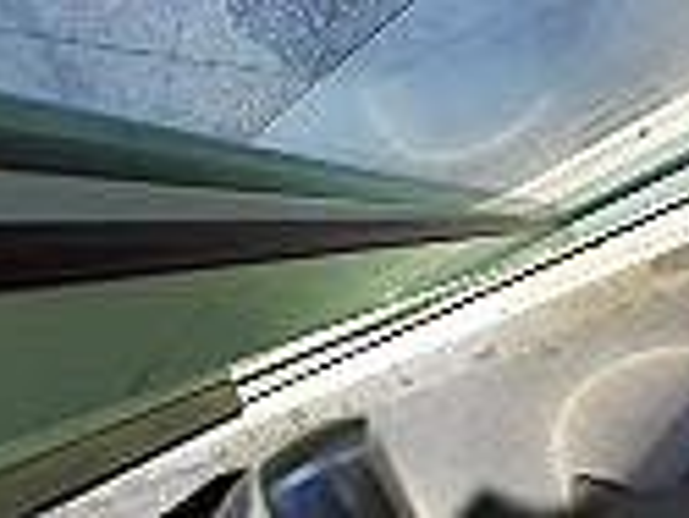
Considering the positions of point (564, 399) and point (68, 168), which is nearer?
point (68, 168)

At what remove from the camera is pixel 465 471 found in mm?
993

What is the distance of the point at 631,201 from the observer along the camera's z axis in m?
0.641

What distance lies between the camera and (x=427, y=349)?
1.016m

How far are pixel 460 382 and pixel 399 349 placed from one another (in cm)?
14.0

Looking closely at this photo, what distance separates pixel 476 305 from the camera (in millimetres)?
958

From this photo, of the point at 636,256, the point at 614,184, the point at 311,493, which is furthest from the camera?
the point at 636,256

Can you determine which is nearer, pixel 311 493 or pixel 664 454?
pixel 311 493

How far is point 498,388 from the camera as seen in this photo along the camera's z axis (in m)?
0.950

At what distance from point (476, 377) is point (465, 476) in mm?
207

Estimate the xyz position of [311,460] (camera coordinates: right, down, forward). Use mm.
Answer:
(-8, 48, 117)

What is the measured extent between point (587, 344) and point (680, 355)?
5.45 inches

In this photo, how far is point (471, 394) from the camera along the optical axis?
0.977 meters

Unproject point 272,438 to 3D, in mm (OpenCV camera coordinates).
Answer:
(-176, 440, 1215)

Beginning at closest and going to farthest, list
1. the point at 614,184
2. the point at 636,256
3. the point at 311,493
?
1. the point at 311,493
2. the point at 614,184
3. the point at 636,256

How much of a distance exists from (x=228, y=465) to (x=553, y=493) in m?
0.788

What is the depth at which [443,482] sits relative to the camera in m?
1.019

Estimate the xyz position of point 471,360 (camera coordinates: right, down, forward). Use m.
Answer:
(0.248, 0.201, 0.973)

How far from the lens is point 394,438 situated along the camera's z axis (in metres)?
1.060

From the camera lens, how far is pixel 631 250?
826 mm

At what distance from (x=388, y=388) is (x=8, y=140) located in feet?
3.303

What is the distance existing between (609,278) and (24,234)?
902mm
